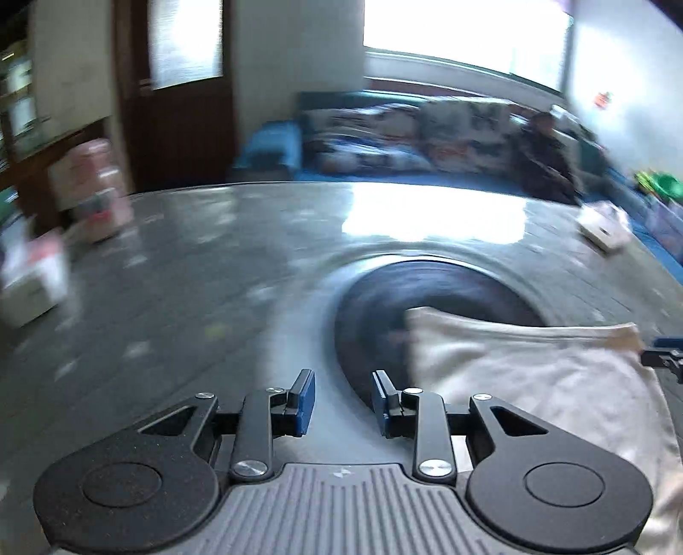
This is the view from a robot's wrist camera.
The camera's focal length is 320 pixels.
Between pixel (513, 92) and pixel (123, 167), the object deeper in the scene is pixel (513, 92).
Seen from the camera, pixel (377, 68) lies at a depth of one hundred ninety-three centimetres.
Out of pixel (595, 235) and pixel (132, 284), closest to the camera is pixel (132, 284).
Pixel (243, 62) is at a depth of one hundred thirty-nine centimetres.
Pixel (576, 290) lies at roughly thirty-three centimetres from the camera.
